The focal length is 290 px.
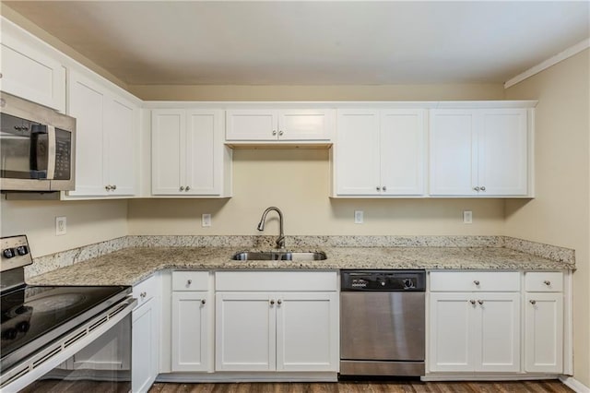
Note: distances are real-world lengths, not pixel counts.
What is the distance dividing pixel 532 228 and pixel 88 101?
3.50 m

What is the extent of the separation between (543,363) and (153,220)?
342cm

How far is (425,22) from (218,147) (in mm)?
1740

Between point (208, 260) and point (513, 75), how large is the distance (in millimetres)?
3068

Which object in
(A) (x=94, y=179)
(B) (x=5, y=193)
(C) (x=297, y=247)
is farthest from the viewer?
(C) (x=297, y=247)

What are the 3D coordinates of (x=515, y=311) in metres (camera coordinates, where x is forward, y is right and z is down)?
(2.12, 1.63, 0.85)

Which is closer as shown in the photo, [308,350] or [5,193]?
[5,193]

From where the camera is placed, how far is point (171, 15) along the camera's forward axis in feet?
5.59

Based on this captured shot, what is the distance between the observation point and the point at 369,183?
2.46 meters

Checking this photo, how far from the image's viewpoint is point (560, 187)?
7.20ft

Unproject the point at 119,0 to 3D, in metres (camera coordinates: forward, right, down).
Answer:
(1.58, -0.97, -1.08)

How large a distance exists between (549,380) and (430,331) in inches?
39.0

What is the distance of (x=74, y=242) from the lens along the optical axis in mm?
2072

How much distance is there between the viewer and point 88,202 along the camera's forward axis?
2.22m

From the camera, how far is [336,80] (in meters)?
2.66

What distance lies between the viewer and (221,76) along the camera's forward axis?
2578 mm

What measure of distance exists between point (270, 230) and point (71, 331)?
5.75 feet

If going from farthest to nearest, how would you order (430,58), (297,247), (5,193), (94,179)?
(297,247) > (430,58) > (94,179) > (5,193)

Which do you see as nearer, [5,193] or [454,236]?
[5,193]

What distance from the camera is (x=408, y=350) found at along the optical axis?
211 cm

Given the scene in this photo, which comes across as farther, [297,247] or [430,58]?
[297,247]

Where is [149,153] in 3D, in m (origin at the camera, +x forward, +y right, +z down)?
(2.46, -1.25, -0.37)

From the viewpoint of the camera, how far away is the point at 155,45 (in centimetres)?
206
